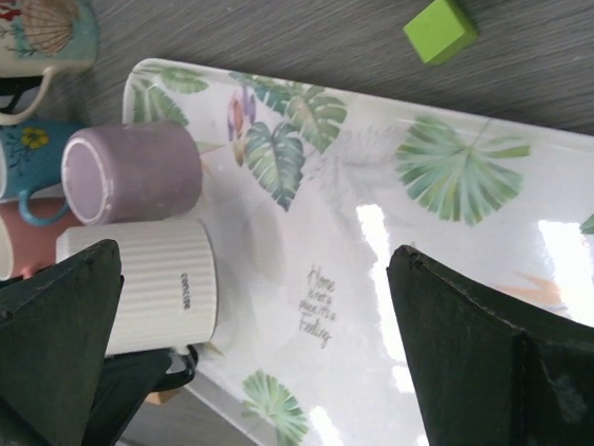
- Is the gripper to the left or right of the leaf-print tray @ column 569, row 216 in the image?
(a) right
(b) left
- b
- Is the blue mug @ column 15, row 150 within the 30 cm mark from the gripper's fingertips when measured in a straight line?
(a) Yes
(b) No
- b
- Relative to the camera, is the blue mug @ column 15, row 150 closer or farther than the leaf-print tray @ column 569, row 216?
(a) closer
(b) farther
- b
